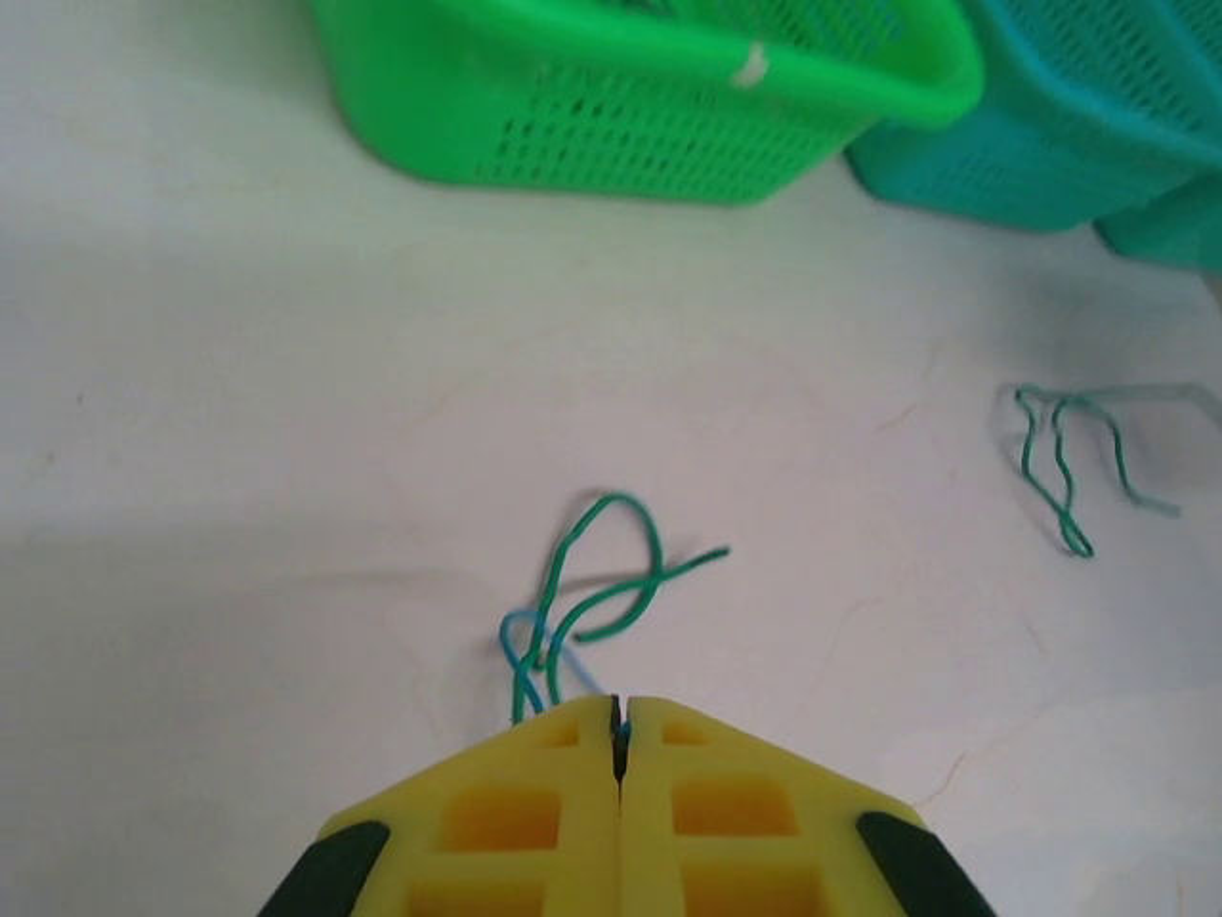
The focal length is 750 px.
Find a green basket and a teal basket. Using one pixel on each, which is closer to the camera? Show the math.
Green basket: pixel (694, 100), depth ≈ 23.8 cm
Teal basket: pixel (1096, 119), depth ≈ 32.0 cm
Depths: 23.8 < 32.0
Closer: green basket
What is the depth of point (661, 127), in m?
0.248
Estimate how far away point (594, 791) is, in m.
0.069
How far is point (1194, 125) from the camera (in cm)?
45.0
